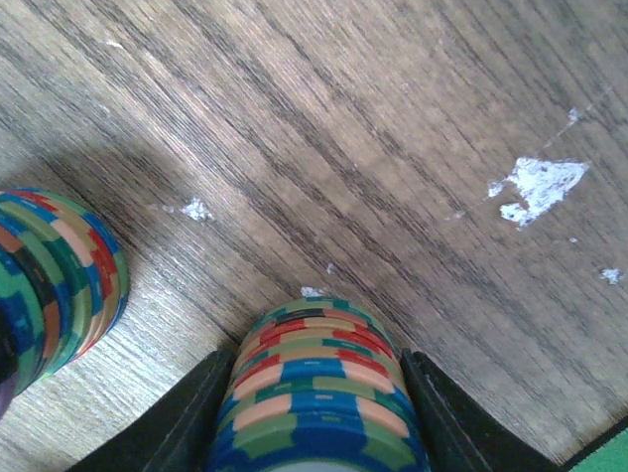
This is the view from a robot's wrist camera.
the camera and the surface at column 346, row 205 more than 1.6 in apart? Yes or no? Yes
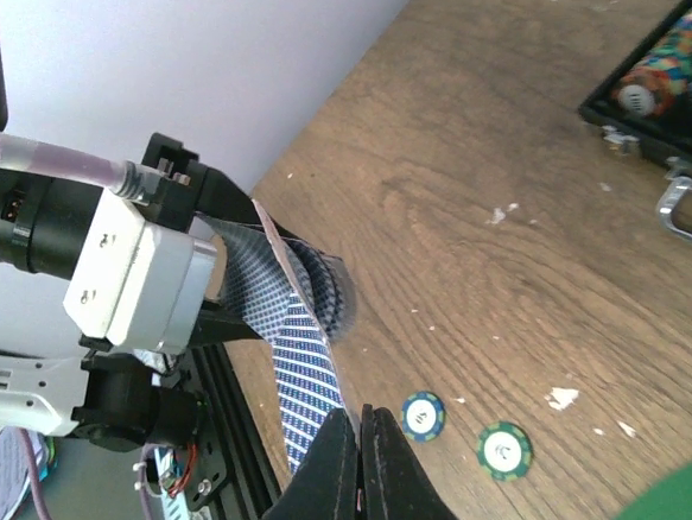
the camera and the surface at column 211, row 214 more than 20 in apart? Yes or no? No
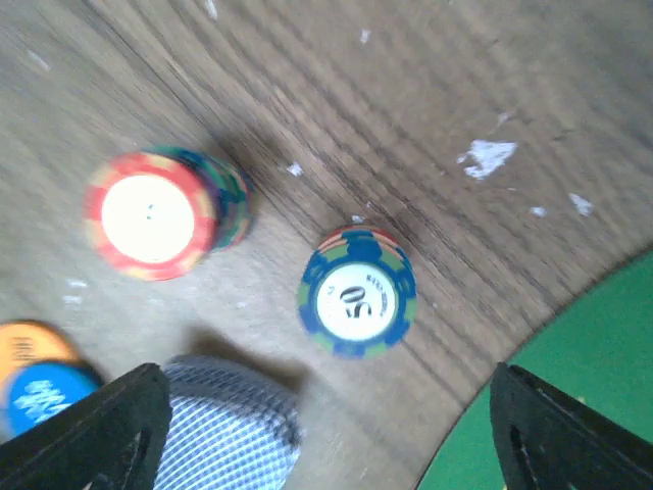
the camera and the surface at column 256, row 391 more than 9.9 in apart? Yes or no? No
